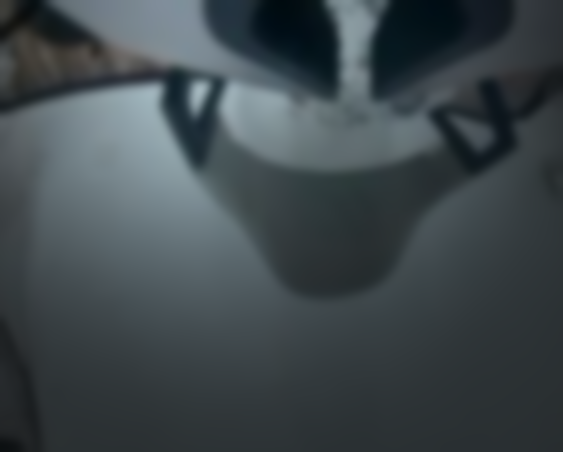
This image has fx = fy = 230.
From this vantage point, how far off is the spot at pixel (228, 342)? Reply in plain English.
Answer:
The estimated depth of the spot at pixel (228, 342) from the camera is 53.0cm.
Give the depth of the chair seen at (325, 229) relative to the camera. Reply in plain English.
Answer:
The scene depth at the chair seen at (325, 229) is 49.8cm.
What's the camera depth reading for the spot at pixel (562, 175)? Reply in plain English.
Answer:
The distance between the lens and the spot at pixel (562, 175) is 55.6cm.
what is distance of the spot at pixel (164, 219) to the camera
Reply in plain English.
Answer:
The camera sees the spot at pixel (164, 219) at a depth of 62.0cm.
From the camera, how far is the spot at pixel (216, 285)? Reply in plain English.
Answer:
The camera is separated from the spot at pixel (216, 285) by 57.1cm.
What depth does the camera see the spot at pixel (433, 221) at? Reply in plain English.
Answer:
From the lens, the spot at pixel (433, 221) is about 64.2cm away.
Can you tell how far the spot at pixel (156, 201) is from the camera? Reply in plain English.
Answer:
The spot at pixel (156, 201) is at a depth of 63.6cm.
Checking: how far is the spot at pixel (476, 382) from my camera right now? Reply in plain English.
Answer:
The camera sees the spot at pixel (476, 382) at a depth of 46.7cm.
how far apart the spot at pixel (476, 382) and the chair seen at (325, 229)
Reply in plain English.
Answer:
Going straight from the spot at pixel (476, 382) to the chair seen at (325, 229) covers 67.9cm.
